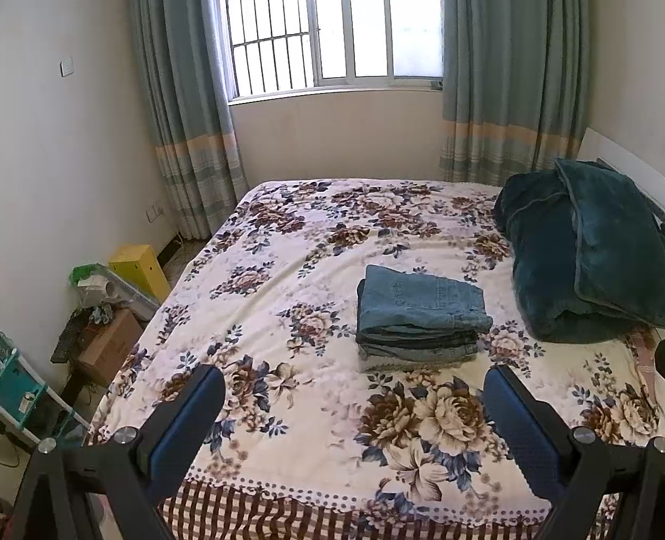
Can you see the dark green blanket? yes
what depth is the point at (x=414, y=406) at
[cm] 71.5cm
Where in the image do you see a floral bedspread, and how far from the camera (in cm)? (x=298, y=284), 109.0cm
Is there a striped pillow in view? no
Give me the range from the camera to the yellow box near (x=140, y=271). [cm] 159.4cm
